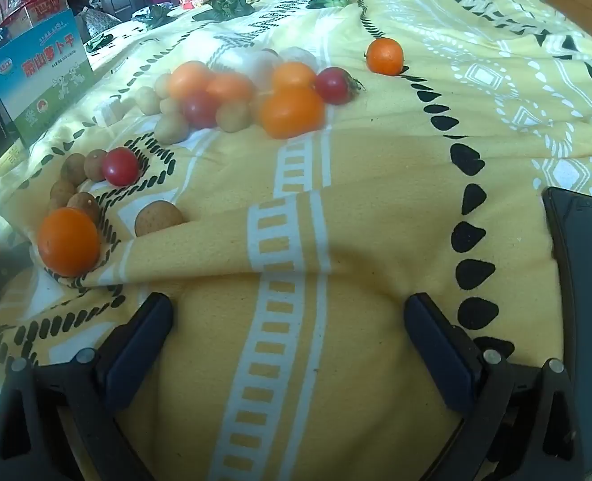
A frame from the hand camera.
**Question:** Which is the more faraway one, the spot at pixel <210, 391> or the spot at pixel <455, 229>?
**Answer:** spot at pixel <455, 229>

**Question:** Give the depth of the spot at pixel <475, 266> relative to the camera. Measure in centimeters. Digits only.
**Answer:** 9.5

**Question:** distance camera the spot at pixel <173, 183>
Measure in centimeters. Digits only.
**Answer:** 14.2

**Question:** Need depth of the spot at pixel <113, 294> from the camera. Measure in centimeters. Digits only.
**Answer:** 10.3

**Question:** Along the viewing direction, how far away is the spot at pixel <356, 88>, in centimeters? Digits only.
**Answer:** 17.1

